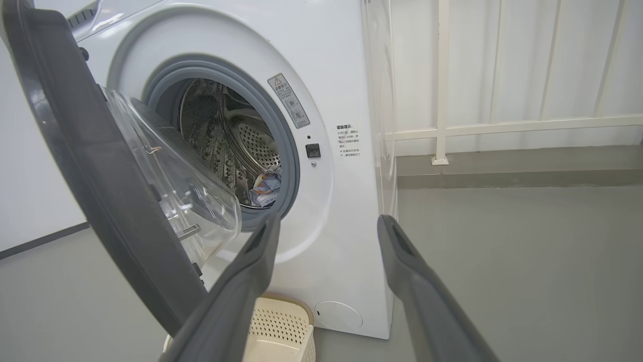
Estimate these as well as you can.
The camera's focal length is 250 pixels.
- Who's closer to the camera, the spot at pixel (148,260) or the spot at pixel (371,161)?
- the spot at pixel (148,260)
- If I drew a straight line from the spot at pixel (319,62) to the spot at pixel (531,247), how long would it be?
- approximately 79.6 cm
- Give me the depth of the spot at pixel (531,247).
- approximately 69.0 cm
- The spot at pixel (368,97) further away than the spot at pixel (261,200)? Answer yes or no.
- no
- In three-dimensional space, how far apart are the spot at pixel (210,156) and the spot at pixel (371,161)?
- approximately 53.3 cm
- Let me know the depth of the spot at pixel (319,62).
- approximately 31.0 cm
